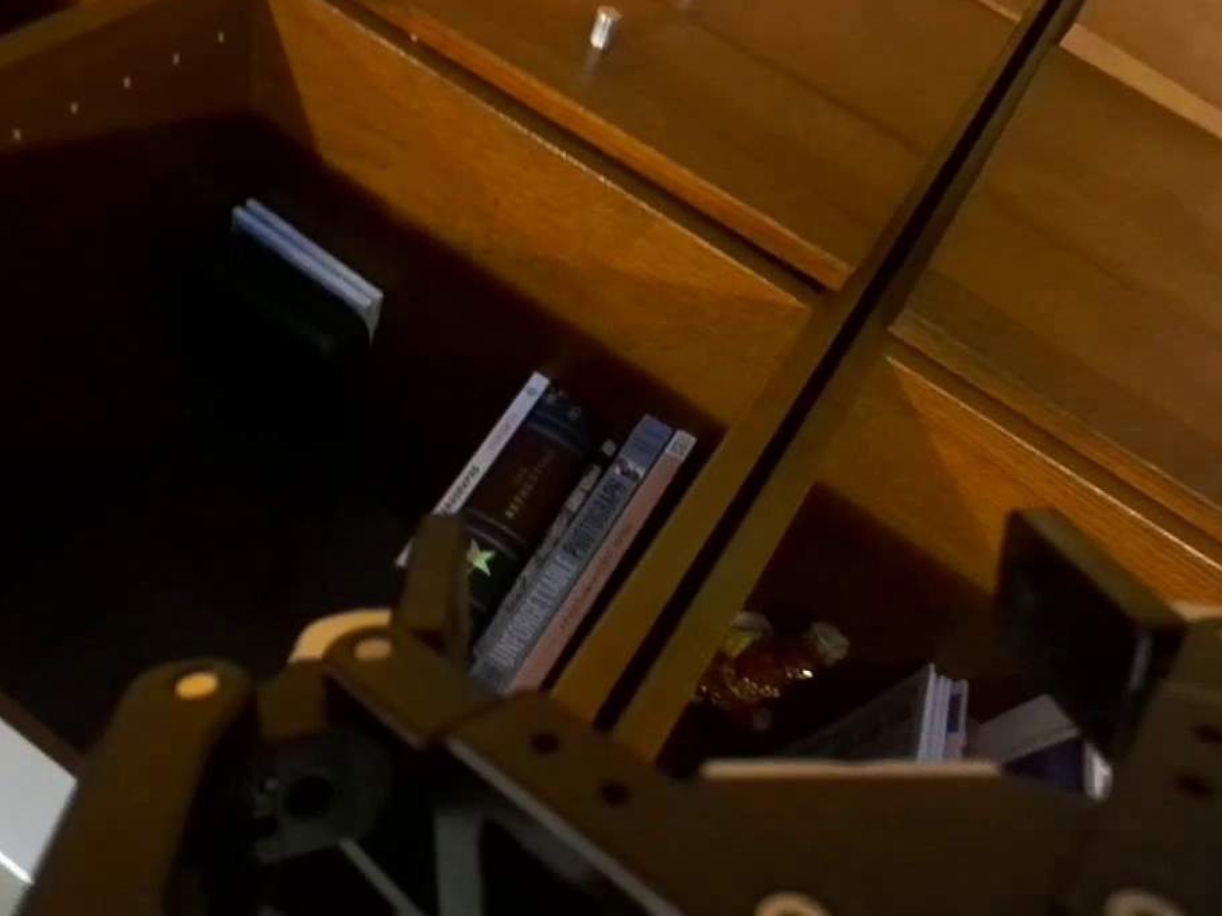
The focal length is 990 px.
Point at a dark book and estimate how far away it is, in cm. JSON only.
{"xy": [516, 500], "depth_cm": 53.4}
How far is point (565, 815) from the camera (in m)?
0.082
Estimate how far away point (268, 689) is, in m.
0.116
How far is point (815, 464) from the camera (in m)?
0.408
